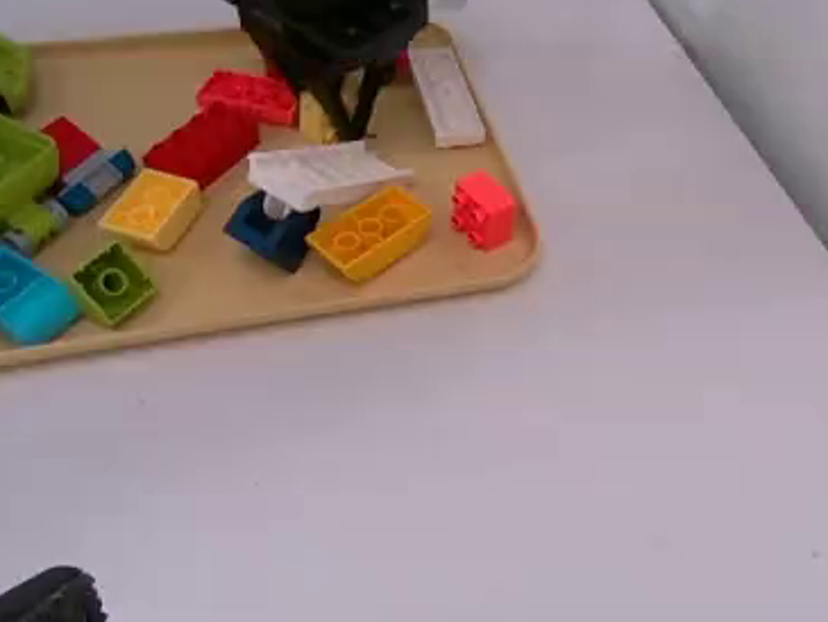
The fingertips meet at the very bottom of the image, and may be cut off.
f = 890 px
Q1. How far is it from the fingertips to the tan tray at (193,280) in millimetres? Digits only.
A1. 421

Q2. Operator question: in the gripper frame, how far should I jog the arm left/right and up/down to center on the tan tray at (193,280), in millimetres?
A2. 179 to the left / 131 down

